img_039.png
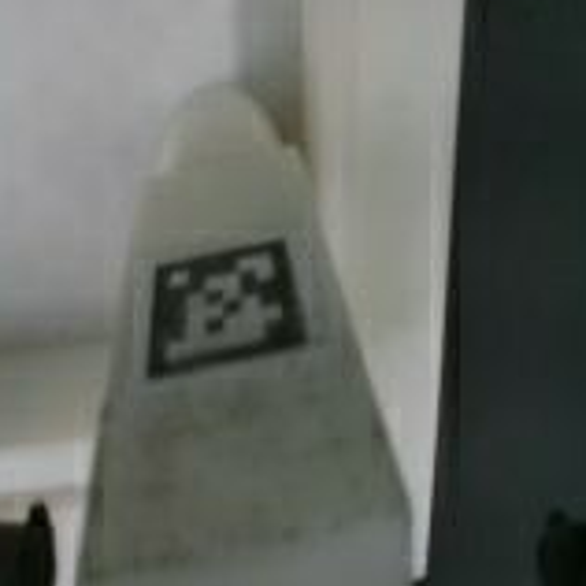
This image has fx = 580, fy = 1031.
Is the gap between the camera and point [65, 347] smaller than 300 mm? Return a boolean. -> true
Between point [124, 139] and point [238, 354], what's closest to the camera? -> point [238, 354]
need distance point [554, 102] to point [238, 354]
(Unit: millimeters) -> 109 mm
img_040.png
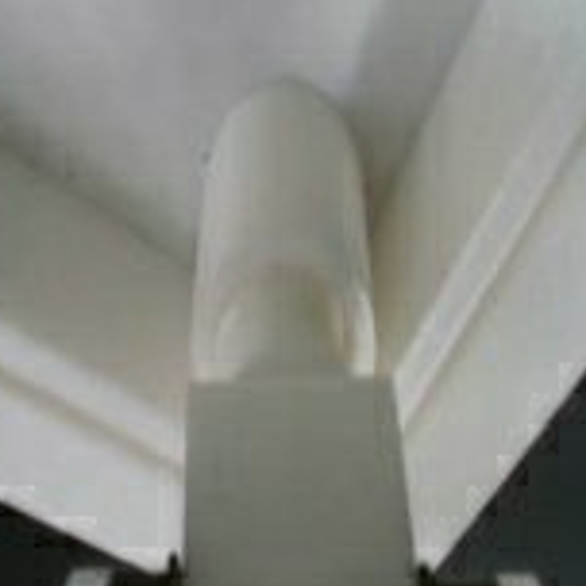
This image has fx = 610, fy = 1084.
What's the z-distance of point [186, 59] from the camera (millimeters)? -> 116 mm
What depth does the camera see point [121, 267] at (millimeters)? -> 126 mm
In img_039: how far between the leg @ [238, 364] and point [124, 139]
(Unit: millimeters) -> 75 mm
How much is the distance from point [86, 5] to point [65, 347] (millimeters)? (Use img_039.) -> 47 mm
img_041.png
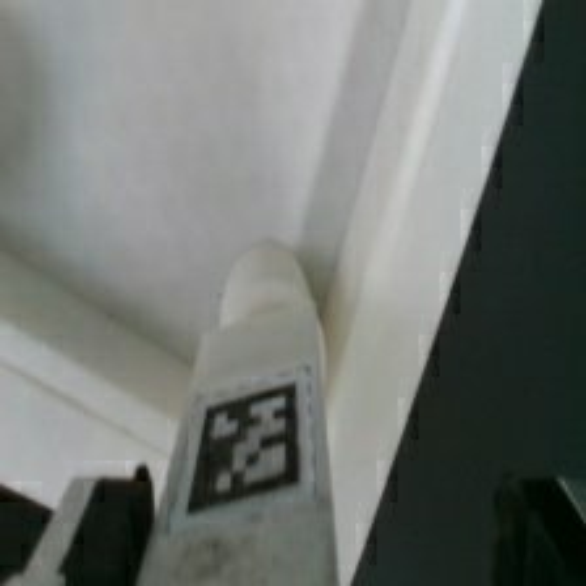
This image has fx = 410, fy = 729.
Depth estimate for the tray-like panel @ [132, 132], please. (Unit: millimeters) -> 130 mm
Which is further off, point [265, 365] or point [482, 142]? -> point [482, 142]
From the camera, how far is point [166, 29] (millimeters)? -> 127 mm
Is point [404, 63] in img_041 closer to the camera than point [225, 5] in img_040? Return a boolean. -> false
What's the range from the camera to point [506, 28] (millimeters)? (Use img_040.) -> 103 mm
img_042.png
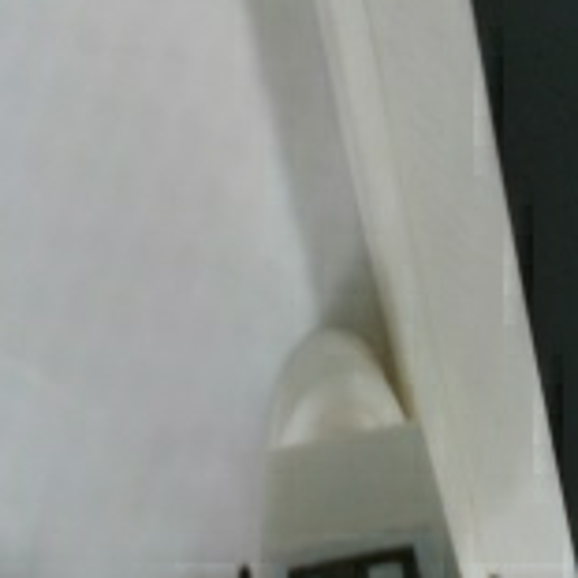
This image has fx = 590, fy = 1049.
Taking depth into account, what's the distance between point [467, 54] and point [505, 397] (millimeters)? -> 43 mm
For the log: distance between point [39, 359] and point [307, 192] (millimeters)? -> 69 mm
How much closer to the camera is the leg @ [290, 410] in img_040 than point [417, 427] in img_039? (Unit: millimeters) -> 55 mm
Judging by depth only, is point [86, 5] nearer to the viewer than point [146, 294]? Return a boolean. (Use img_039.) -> false
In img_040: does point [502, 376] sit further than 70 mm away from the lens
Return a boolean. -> true
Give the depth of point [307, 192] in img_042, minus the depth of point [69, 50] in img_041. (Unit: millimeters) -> 23 mm
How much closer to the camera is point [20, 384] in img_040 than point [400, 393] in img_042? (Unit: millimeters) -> 26 mm
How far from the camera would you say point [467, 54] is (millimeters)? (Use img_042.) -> 120 mm
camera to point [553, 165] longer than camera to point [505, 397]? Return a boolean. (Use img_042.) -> true
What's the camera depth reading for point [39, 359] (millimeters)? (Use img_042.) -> 147 mm
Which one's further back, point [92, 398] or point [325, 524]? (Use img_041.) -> point [92, 398]
